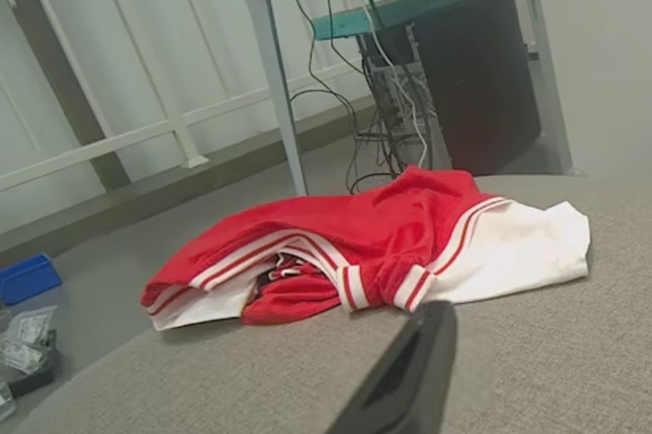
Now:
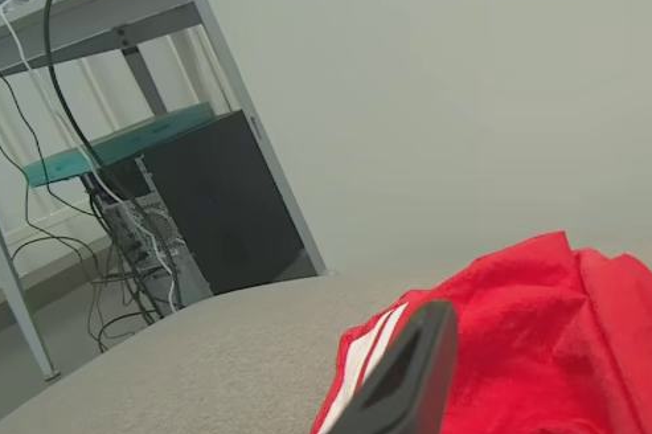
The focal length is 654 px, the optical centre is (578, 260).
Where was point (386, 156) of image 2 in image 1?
out of view
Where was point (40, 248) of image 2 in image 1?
[314, 97]
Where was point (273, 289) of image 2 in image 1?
[539, 184]
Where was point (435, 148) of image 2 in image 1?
out of view
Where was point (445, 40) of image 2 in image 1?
out of view
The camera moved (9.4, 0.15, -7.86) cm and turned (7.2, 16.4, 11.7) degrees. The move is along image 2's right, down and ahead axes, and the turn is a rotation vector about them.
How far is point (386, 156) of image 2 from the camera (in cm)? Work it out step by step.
In image 1: out of view, so can't triangulate
Estimated depth: about 92.1 cm
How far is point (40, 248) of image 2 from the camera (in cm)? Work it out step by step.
In image 1: (314, 97)
Lens distortion: too large to triangulate
Estimated depth: about 230.6 cm
